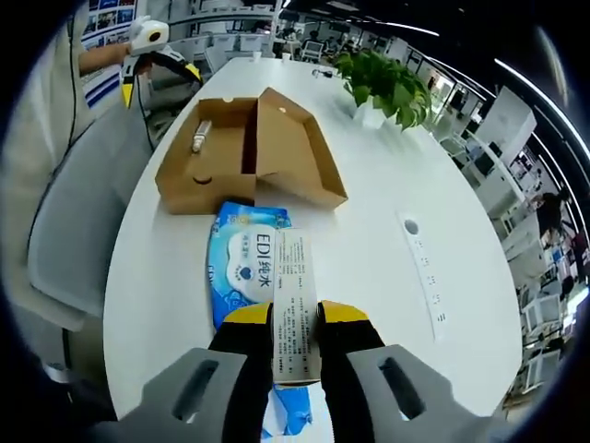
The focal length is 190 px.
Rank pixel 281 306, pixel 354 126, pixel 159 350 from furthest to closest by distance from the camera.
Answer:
pixel 354 126 > pixel 159 350 > pixel 281 306

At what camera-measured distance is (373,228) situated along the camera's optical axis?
35.5 centimetres

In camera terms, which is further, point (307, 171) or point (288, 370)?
point (307, 171)

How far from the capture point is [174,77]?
3.956ft

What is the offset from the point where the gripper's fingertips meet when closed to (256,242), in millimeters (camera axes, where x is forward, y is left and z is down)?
(126, 64, -23)

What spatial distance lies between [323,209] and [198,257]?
9.08 inches

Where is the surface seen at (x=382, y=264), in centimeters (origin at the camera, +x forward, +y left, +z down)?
(31.3, -15.2, 8.2)

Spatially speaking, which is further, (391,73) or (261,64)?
(261,64)

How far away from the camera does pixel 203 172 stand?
1.162ft

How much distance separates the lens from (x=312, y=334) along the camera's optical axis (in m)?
0.10

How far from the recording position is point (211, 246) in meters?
0.24

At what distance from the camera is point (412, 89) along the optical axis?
0.42 m

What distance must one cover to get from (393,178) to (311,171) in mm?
245

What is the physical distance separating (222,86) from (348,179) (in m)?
0.70

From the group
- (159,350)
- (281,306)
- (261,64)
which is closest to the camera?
(281,306)

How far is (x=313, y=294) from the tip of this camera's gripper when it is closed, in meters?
0.01

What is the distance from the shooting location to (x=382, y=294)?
0.28 meters

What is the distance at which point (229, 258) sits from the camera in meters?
0.23

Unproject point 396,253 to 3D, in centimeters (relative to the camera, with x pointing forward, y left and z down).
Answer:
(33.2, -19.3, 6.7)

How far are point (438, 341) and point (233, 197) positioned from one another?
0.45 m

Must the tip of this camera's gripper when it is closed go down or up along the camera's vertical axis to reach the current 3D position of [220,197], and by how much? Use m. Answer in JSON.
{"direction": "up", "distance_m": 0.085}

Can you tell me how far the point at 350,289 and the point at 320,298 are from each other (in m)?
0.05

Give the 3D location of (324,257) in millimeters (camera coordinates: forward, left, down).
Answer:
(303, -46, 63)

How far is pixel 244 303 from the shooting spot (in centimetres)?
20.3

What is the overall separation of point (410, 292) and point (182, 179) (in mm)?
413

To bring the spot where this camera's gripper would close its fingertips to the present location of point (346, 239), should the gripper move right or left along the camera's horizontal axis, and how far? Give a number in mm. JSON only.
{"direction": "right", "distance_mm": 76}

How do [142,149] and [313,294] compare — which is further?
[142,149]
